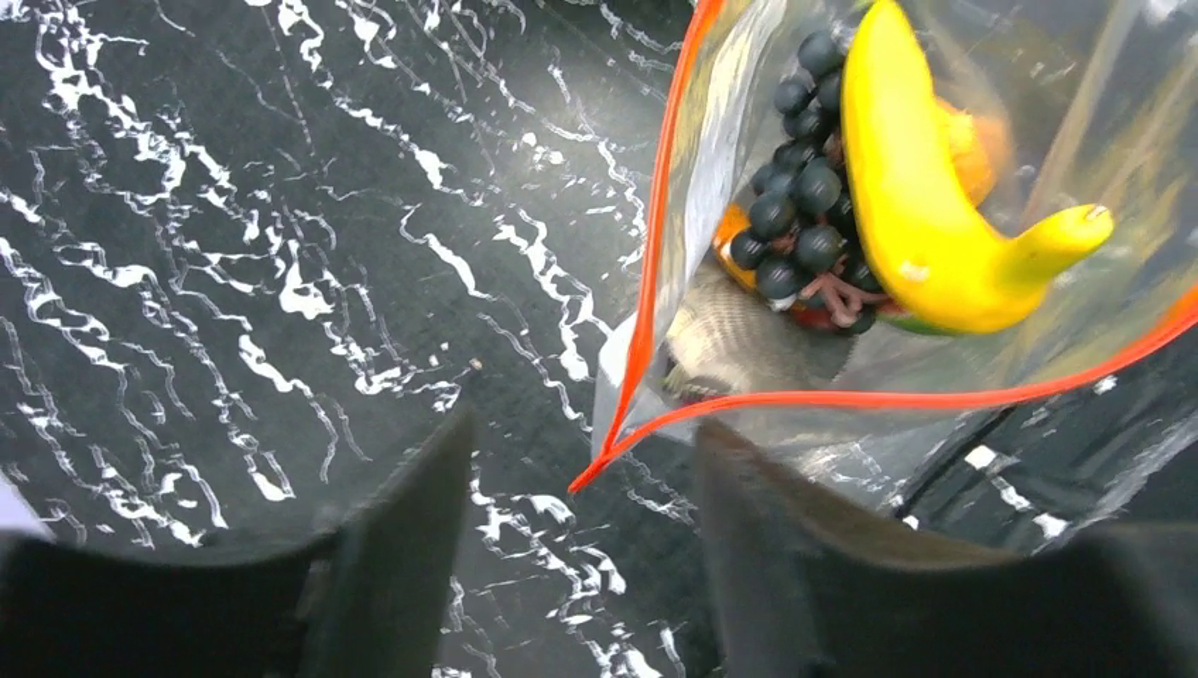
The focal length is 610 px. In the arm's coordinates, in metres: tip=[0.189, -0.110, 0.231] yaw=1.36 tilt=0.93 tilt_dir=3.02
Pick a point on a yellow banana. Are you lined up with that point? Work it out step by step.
Yellow banana: pixel (967, 276)
Going straight down, the gripper lands at: (634, 395)
Error right in the image ≈ 0.123 m
Error up in the image ≈ 0.045 m
Image right, in the arm's axes = (cos(yaw), sin(yaw)) = (cos(1.36), sin(1.36)) = (0.209, 0.978)
Image up, in the arm's axes = (-sin(yaw), cos(yaw)) = (-0.978, 0.209)
Move = error right × image right + error up × image up = 0.123 × (0.209, 0.978) + 0.045 × (-0.978, 0.209) = (-0.018, 0.130) m
Goal = tip + move = (0.189, -0.110) + (-0.018, 0.130) = (0.171, 0.020) m
Distance to move = √((-0.018)² + 0.130²) = 0.131 m
Lined up (within 0.02 m)? 0.131 ≥ 0.02, so no
